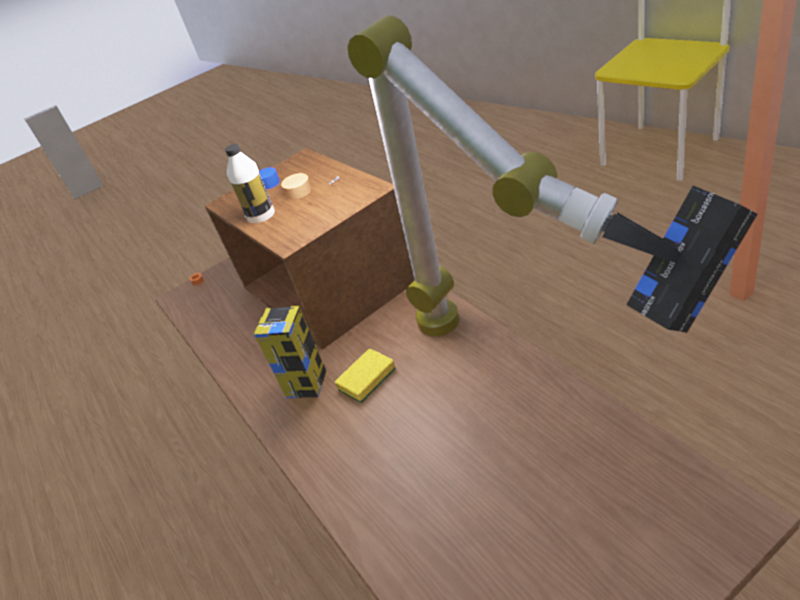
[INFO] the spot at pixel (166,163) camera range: 4.45 m
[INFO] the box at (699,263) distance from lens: 0.91 m
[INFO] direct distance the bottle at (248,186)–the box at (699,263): 0.89 m
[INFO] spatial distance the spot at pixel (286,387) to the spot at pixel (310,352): 0.09 m
